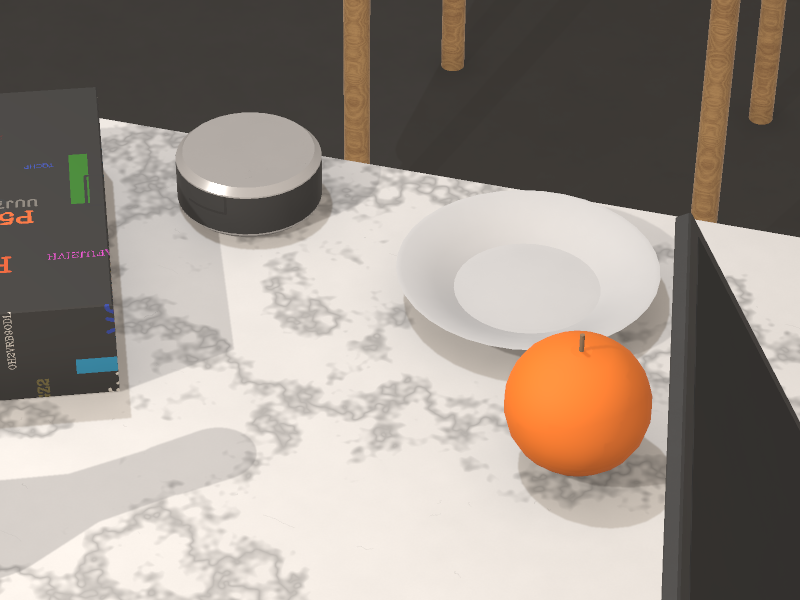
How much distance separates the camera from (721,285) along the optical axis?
1.172 m

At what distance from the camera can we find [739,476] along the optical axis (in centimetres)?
109.8

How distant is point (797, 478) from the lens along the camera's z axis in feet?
3.910

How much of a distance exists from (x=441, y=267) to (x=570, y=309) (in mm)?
78

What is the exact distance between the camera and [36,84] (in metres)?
3.039

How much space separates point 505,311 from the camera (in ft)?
4.593

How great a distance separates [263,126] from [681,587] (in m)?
0.588

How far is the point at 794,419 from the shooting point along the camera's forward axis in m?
1.225

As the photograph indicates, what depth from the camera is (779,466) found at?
1.167 m

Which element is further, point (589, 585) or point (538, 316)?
point (538, 316)

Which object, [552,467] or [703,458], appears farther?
[552,467]

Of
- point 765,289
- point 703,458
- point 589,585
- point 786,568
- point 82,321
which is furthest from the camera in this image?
point 765,289

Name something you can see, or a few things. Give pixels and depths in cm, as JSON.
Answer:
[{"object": "can", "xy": [249, 174], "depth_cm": 144.8}]

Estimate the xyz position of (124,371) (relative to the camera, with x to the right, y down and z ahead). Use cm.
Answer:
(-14.9, 3.9, 136.3)

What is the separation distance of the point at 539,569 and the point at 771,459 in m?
0.146

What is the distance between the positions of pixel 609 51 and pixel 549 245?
1690 mm

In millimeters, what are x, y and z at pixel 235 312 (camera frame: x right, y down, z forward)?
(-91, 7, 1404)

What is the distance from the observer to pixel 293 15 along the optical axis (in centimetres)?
316.7
